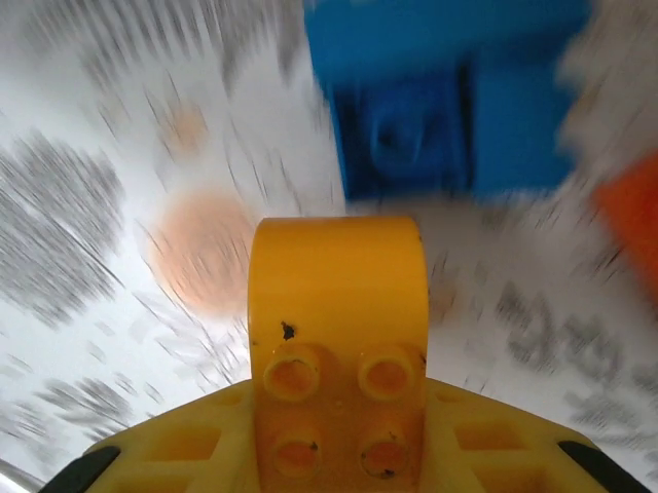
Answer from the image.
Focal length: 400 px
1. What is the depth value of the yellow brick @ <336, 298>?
Maybe 6.8cm.
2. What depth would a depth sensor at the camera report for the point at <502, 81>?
Roughly 9.1cm.
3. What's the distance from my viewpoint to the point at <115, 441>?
Close to 6.5cm.
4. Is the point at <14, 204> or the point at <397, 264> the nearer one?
That would be the point at <397, 264>.
